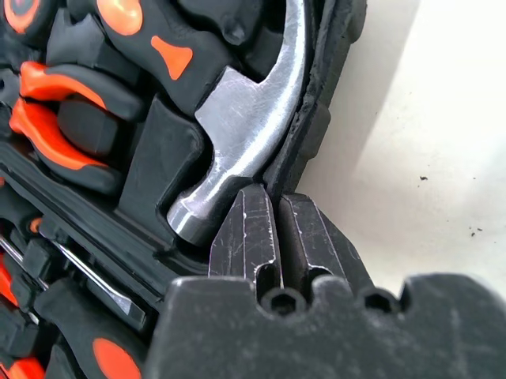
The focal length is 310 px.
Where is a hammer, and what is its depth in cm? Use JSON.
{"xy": [236, 125], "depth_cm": 9.4}
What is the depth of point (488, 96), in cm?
9.9
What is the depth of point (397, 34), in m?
0.112
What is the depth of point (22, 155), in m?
0.135
